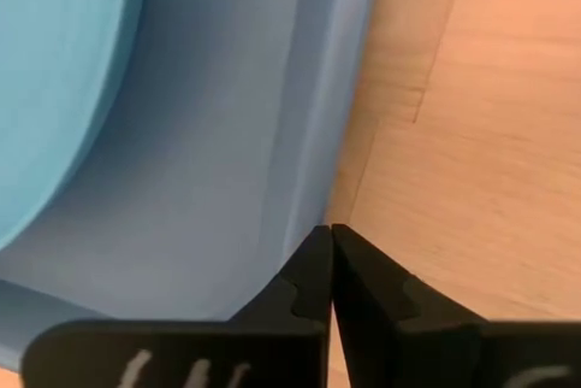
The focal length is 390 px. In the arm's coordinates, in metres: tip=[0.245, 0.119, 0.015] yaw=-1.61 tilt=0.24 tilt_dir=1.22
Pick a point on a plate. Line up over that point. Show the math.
Plate: at (0, 98)
Spot straight below the gripper: (335, 210)
Error right in the image ≈ -0.117 m
Error up in the image ≈ 0.035 m
Image right, in the arm's axes = (cos(yaw), sin(yaw)) = (cos(-1.61), sin(-1.61)) = (-0.039, -0.999)
Image up, in the arm's axes = (-sin(yaw), cos(yaw)) = (0.999, -0.039)
Move = error right × image right + error up × image up = -0.117 × (-0.039, -0.999) + 0.035 × (0.999, -0.039) = (0.040, 0.116) m
Target = tip + move = (0.245, 0.119) + (0.040, 0.116) = (0.285, 0.235) m
Length of the move = √(0.040² + 0.116²) = 0.123 m
Lined up before the move (within 0.02 m)? 0.123 ≥ 0.02, so no
